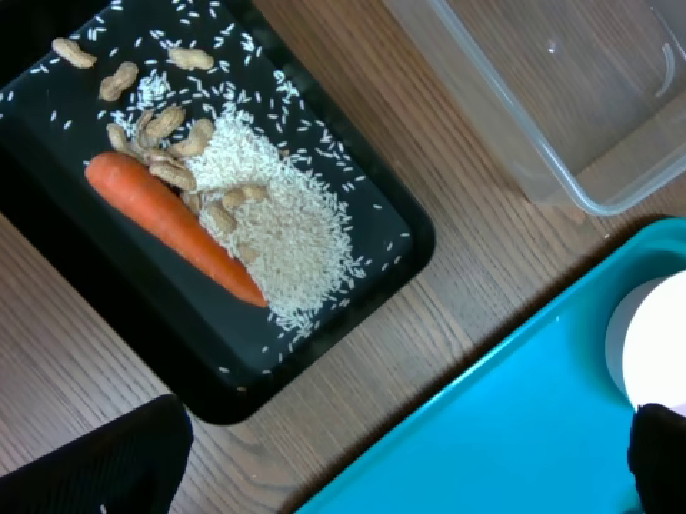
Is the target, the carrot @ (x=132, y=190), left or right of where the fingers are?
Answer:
Left.
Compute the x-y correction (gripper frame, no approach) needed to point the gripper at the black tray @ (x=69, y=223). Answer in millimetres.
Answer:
Left 222 millimeters, down 39 millimeters.
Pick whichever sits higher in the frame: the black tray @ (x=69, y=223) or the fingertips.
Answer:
The black tray @ (x=69, y=223).
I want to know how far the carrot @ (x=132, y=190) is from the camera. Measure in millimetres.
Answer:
280 millimeters.
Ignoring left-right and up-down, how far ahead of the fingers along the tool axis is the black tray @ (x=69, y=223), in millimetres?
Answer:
207 millimeters.
